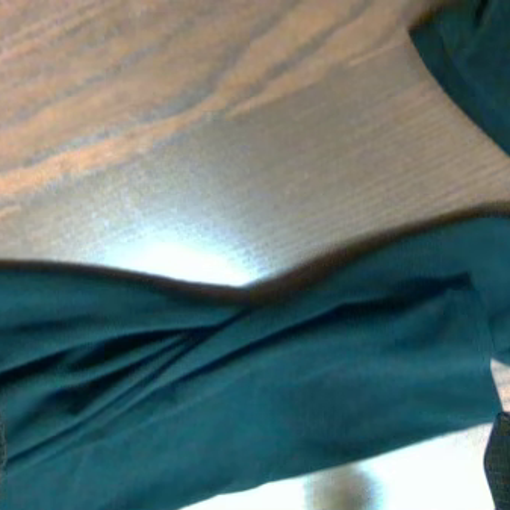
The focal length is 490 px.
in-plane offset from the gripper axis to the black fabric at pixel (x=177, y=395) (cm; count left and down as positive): [4.7, 14.3]
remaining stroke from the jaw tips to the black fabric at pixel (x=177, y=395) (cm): 19.3
